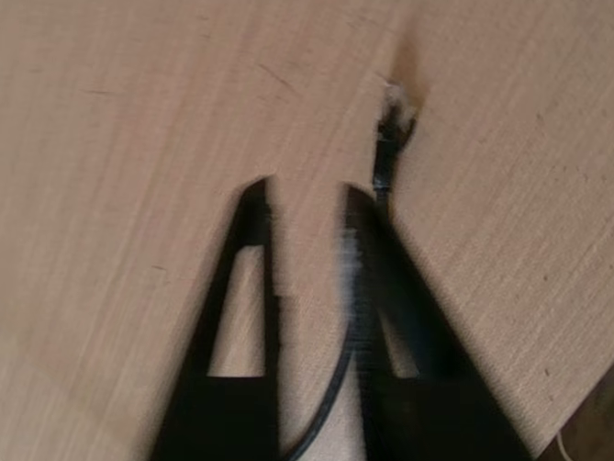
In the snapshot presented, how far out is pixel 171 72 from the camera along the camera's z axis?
26.6 cm

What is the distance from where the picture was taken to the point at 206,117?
0.268 m

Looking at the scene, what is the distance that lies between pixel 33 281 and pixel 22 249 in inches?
0.75

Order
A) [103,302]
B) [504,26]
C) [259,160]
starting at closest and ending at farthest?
1. [504,26]
2. [259,160]
3. [103,302]

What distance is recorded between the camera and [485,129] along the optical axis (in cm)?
23.9

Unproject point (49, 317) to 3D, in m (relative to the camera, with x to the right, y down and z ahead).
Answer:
(-0.147, 0.049, 0.327)

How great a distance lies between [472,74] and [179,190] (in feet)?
0.456

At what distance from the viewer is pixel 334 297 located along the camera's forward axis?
27.6 centimetres

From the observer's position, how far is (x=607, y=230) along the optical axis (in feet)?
0.778

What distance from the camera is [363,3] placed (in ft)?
0.776

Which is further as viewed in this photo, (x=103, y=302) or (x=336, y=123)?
(x=103, y=302)

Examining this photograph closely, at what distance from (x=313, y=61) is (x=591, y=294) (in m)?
0.145

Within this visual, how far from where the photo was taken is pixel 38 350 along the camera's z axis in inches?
13.22

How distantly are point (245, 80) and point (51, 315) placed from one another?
0.581 feet

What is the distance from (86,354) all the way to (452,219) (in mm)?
211

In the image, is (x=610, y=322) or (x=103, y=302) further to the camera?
(x=103, y=302)

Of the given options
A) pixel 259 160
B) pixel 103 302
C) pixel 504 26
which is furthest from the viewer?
pixel 103 302

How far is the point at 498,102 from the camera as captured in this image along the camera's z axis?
9.25 inches

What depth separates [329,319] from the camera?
0.915ft

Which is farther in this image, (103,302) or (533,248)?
(103,302)

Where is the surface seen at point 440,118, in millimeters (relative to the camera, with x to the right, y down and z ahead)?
(52, -44, 242)

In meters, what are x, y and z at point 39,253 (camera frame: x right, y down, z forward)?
(-0.148, 0.013, 0.317)

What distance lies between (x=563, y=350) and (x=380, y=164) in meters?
0.107
